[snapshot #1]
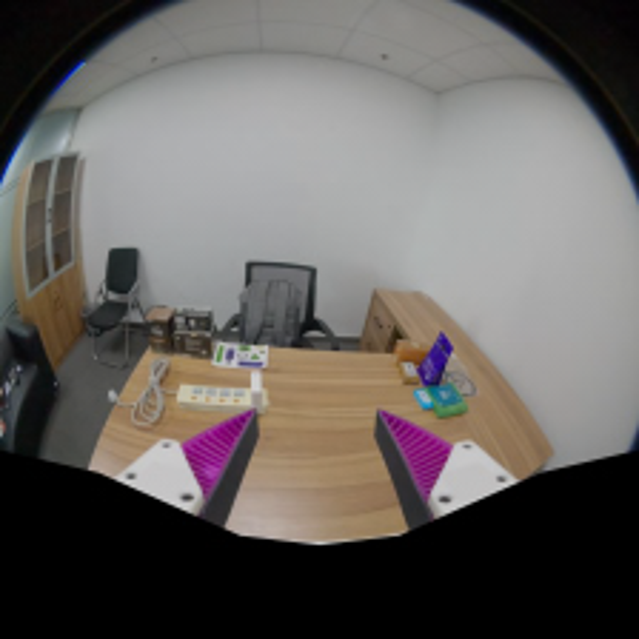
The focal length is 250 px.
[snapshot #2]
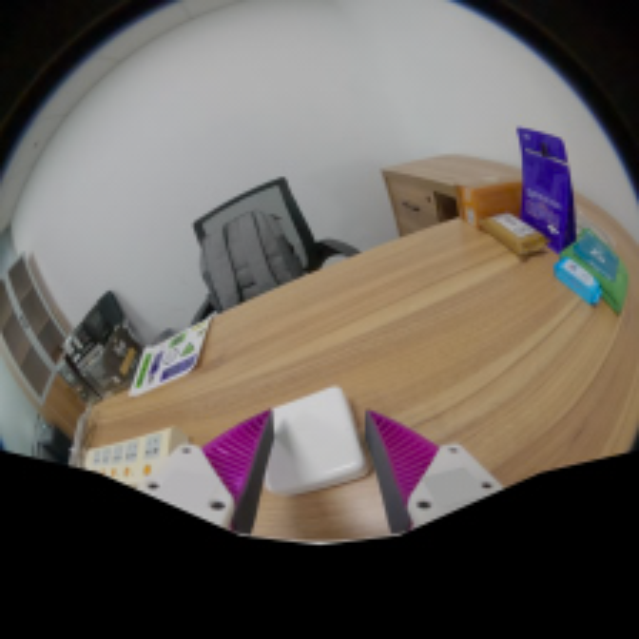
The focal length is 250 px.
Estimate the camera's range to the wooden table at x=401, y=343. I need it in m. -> Approx. 0.242 m
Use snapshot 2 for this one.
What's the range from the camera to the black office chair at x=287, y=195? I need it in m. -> Approx. 0.840 m
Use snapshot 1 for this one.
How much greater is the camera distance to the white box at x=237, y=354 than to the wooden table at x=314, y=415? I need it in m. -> Approx. 0.177 m
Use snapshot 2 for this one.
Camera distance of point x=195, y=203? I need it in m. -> Approx. 1.194 m
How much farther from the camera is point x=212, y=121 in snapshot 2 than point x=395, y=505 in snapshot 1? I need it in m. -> 0.490 m
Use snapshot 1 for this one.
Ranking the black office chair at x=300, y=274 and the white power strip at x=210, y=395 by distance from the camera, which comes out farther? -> The black office chair
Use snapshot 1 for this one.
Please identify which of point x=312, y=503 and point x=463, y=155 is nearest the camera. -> Point x=312, y=503
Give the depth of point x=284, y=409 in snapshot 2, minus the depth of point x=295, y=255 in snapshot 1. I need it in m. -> -1.647 m
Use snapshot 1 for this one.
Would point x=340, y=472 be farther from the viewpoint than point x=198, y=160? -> No
